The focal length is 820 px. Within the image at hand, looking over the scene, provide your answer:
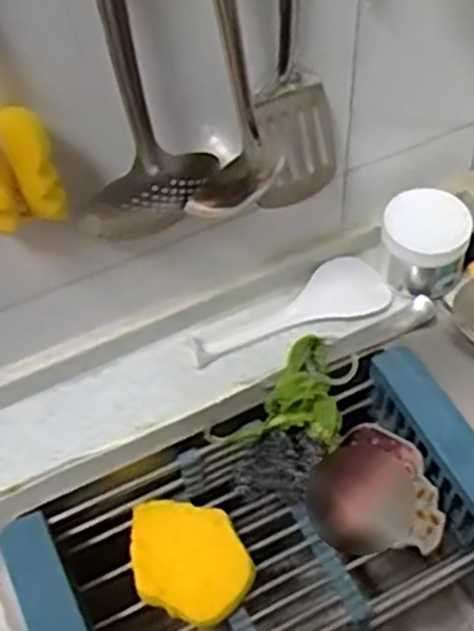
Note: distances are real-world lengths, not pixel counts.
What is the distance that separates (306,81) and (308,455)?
0.30 m

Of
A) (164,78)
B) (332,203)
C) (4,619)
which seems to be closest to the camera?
(164,78)

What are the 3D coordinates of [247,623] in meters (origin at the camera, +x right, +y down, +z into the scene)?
(0.009, 0.256, 0.672)

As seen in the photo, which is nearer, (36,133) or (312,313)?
(36,133)

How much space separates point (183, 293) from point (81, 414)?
13.5 cm

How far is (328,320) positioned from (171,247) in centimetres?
16.1

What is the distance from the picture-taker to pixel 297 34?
570mm

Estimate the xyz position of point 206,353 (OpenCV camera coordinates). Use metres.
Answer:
(-0.027, 0.035, 0.733)

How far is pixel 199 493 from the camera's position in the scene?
74.5cm

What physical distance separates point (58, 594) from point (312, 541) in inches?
8.59

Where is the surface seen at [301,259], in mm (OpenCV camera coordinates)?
(61, -52, 764)

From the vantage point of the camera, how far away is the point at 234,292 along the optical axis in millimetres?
748

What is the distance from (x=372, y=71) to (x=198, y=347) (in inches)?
10.92

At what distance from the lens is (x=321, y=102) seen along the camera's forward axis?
0.64m

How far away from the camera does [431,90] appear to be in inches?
27.30

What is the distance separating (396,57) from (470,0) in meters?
0.07

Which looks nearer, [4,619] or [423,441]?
[4,619]

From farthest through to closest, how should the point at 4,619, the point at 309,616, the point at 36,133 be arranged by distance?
the point at 309,616
the point at 4,619
the point at 36,133

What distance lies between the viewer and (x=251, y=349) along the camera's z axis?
0.74 m

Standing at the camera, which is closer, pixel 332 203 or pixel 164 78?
pixel 164 78

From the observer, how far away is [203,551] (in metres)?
0.66

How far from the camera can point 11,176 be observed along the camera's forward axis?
0.50 meters

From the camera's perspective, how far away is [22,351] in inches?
26.88
